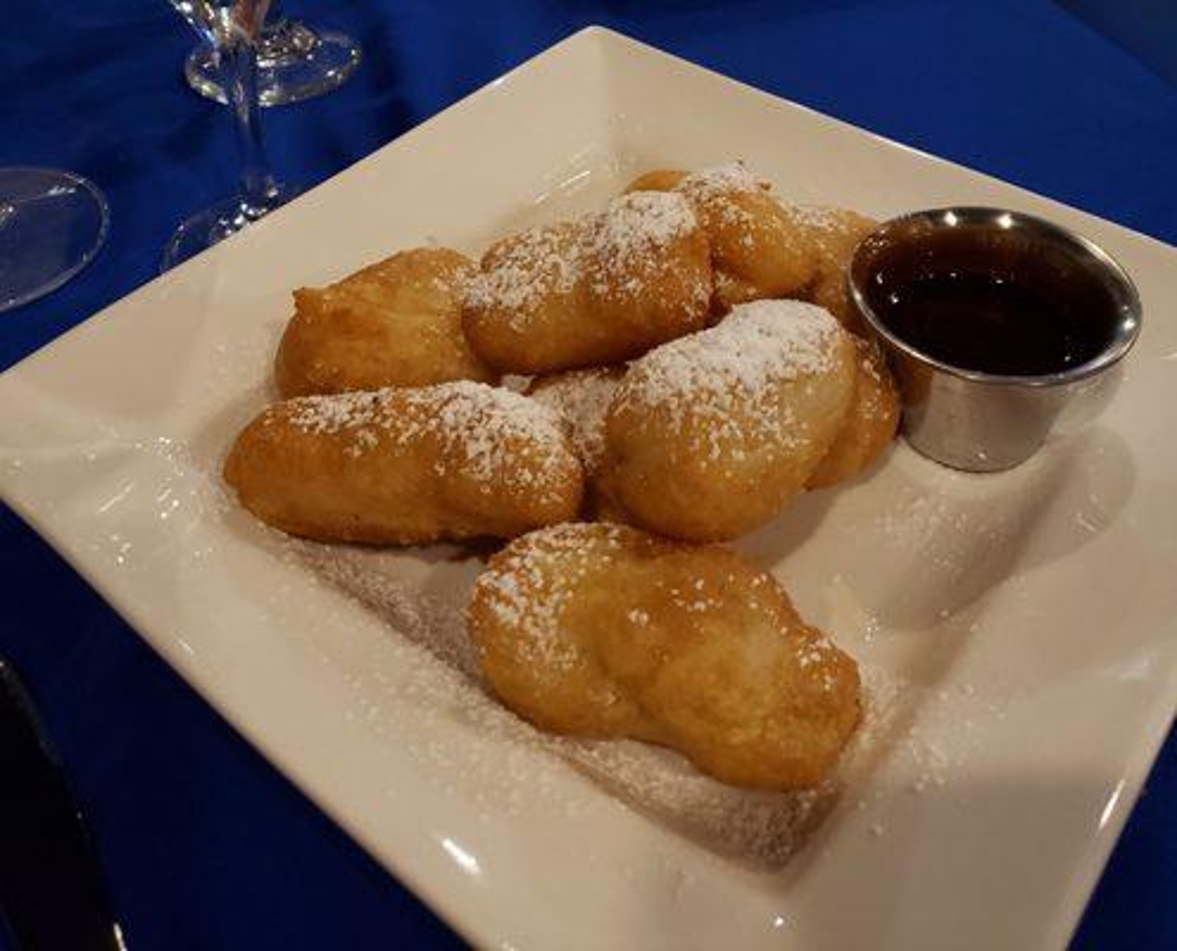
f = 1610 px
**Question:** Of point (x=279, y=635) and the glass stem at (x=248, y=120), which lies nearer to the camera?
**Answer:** point (x=279, y=635)

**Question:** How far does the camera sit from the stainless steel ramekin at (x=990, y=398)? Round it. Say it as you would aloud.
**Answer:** fifteen inches

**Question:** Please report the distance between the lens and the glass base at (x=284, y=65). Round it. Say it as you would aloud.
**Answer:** twenty-two inches

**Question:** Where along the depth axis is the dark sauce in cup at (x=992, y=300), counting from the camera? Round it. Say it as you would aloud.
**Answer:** sixteen inches

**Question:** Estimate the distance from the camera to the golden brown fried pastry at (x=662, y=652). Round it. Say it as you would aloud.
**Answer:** thirteen inches

